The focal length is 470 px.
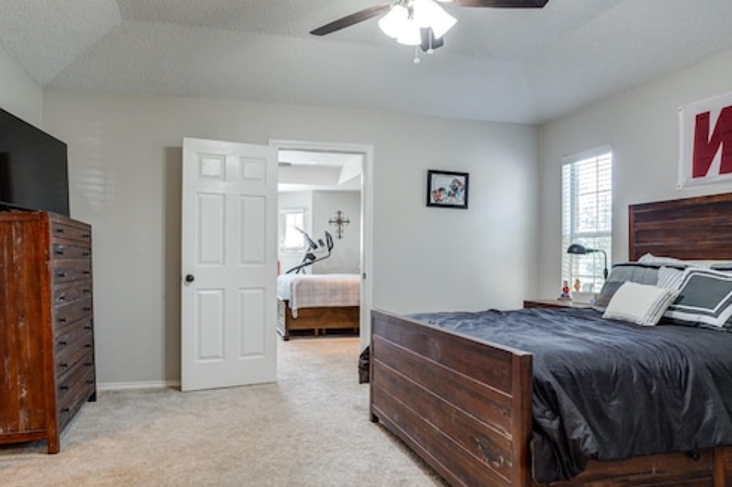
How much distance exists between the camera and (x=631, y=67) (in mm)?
3792

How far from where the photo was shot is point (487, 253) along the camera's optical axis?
15.9ft

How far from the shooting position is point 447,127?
4.72 m

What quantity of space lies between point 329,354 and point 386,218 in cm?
168

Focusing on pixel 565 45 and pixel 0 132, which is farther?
pixel 565 45

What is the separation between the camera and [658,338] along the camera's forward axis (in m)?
2.05

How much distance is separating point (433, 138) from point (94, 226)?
3.14 m

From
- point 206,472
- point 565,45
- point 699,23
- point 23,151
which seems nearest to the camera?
point 206,472

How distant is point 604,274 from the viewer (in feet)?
13.6

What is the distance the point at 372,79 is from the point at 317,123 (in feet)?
2.01

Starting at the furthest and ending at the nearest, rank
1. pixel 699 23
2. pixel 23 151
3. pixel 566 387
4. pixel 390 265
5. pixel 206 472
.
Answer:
pixel 390 265 → pixel 699 23 → pixel 23 151 → pixel 206 472 → pixel 566 387

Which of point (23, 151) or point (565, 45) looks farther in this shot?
point (565, 45)

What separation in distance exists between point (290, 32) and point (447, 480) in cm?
307

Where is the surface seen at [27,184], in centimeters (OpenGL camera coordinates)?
(-207, 36, -271)

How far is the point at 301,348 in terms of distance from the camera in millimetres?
5410

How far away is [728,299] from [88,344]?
3.85m

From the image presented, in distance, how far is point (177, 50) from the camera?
11.3ft

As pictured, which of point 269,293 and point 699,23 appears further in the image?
point 269,293

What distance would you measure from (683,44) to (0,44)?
4441 millimetres

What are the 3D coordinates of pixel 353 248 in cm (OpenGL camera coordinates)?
(-29, -11, -957)

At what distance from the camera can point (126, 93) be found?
3.71 metres

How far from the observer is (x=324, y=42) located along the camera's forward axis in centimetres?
365

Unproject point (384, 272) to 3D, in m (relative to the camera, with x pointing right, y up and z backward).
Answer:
(0.16, -0.28, -4.45)
